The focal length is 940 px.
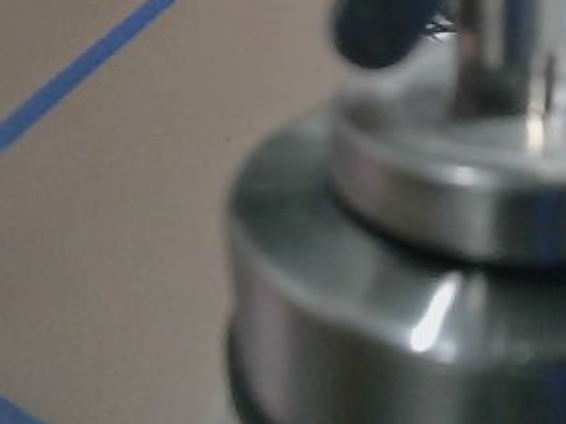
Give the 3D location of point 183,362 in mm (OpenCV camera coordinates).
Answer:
(-38, 58, 376)

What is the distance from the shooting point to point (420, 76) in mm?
235

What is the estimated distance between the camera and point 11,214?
38.4 centimetres

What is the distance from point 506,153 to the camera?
0.643ft

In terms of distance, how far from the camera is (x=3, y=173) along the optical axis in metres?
0.39

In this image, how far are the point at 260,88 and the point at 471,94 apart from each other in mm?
304

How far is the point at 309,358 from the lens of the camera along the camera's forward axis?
197mm

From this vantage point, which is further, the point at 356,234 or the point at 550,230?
the point at 356,234

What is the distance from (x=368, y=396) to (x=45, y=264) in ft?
0.71

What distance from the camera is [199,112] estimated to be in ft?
1.55

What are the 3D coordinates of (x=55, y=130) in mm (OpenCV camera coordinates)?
(-97, -35, 421)

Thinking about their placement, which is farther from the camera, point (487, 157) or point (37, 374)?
point (37, 374)

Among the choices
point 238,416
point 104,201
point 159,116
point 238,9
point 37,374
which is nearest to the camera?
point 238,416

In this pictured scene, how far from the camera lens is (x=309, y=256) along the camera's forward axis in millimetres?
209

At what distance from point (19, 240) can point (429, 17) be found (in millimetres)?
244

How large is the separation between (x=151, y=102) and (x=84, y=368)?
15.3 centimetres

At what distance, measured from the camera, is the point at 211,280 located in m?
0.41

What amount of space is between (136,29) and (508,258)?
0.34 m

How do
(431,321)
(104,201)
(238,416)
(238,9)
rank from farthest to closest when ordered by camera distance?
(238,9)
(104,201)
(238,416)
(431,321)

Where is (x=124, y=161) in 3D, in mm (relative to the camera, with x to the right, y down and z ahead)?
(-69, -23, 429)

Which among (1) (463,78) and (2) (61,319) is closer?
(1) (463,78)

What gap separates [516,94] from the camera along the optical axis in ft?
0.68

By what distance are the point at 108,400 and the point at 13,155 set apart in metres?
0.11
